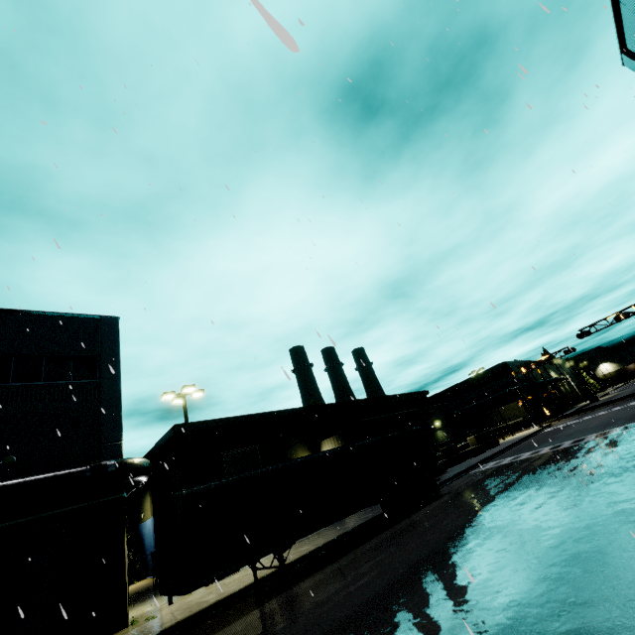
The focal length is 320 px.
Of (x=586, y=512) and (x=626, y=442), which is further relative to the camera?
(x=626, y=442)

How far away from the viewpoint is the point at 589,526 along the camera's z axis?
293 inches

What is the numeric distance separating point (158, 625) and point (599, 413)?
1721 inches

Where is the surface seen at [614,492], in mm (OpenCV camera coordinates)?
(8489, 5003, 9070)

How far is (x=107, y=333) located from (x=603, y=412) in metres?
47.1

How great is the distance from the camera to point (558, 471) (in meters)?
14.2

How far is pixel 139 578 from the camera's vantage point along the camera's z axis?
3375 cm

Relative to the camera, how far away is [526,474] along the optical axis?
1605 centimetres

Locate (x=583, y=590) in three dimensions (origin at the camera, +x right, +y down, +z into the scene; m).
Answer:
(4.32, 4.43, 5.15)

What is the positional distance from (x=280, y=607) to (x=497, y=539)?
6.67m

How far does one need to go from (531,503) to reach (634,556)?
5981 mm

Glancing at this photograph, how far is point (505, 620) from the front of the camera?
5113 mm

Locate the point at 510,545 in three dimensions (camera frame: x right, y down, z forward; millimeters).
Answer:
(4877, 5754, 8023)

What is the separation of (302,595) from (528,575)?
22.8 feet

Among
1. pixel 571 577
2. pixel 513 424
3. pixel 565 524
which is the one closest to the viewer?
pixel 571 577

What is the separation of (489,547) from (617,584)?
387 centimetres

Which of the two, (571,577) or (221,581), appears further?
(221,581)

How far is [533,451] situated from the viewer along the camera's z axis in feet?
76.8

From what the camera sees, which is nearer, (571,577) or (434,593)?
(571,577)

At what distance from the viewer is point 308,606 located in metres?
8.82

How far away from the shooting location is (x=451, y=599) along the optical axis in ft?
20.9

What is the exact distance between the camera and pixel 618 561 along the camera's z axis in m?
5.63

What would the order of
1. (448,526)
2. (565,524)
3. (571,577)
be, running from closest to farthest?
(571,577) < (565,524) < (448,526)
